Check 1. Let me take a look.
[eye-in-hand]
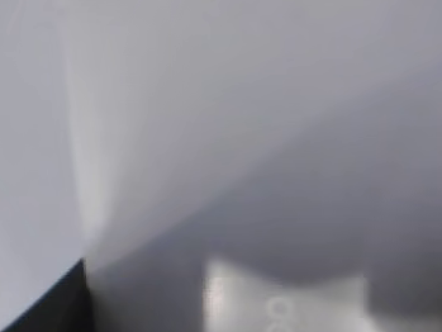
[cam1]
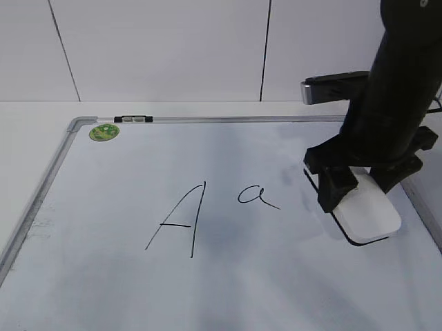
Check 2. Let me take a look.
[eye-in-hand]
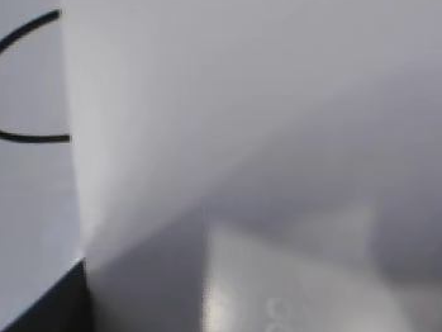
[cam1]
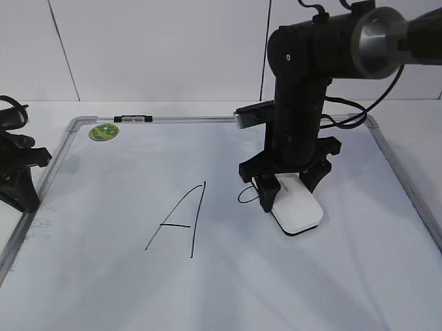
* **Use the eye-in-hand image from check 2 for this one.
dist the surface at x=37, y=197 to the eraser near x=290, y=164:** 68 mm
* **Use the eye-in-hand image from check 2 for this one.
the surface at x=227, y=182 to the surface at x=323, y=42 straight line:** 25 mm
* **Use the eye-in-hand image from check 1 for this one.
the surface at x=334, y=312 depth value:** 103 mm
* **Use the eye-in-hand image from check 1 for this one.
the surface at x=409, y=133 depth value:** 90 mm
